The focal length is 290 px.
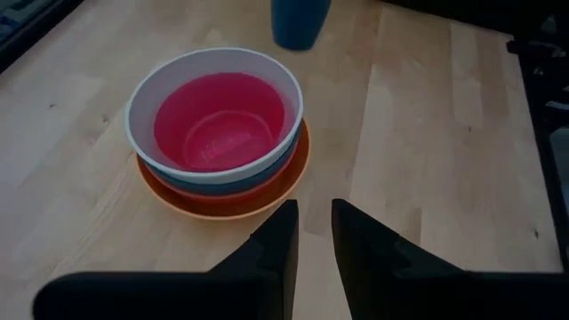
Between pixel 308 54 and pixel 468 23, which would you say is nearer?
pixel 308 54

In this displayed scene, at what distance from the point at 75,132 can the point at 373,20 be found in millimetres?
510

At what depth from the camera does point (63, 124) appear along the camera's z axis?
1.154 ft

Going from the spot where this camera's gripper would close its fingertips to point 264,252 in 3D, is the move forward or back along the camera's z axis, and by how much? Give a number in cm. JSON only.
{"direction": "back", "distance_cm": 4.4}

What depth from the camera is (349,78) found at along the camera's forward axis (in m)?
0.441

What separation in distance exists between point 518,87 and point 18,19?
780mm

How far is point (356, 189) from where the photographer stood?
346 millimetres

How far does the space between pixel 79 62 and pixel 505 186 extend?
1.985ft

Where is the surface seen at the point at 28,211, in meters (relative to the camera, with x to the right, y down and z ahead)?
(-0.269, 0.050, 0.296)

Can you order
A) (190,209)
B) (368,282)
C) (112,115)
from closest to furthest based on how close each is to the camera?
(368,282), (190,209), (112,115)

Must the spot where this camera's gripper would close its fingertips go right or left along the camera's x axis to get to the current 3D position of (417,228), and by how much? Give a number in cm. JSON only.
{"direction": "right", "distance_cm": 13.9}

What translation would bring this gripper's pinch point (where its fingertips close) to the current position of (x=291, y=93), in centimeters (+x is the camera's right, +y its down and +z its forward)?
(-0.6, -8.3, 15.6)

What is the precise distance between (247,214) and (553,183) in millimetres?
406

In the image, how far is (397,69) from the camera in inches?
18.24

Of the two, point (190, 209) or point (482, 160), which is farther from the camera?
point (482, 160)

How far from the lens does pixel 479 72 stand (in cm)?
48.2

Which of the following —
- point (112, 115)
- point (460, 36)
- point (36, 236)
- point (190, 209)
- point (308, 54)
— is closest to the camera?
point (190, 209)

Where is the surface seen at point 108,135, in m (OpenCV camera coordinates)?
(-0.219, -0.034, 0.350)

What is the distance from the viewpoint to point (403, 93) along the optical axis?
1.432 feet

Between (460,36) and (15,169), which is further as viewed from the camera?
(460,36)

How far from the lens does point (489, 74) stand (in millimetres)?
482

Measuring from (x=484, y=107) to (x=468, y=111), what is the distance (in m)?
0.032

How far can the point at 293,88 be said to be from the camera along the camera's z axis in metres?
0.262

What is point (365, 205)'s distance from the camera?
1.103 ft

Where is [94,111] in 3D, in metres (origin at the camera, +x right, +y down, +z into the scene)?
(-0.247, -0.066, 0.366)

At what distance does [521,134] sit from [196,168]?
45.6cm

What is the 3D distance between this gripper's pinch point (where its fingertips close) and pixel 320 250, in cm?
21.0
